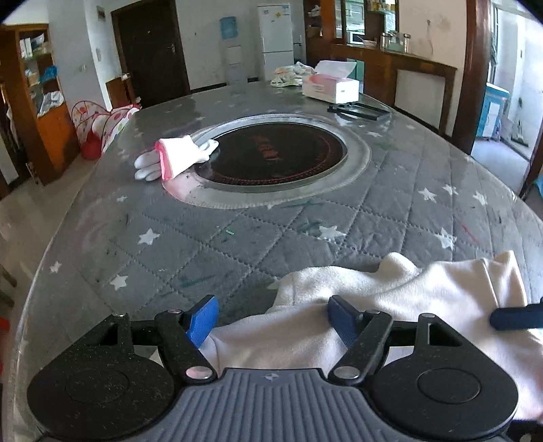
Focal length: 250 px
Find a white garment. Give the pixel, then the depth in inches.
(x=390, y=306), 5.7 in
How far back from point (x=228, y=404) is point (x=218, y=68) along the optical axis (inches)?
around 130.8 in
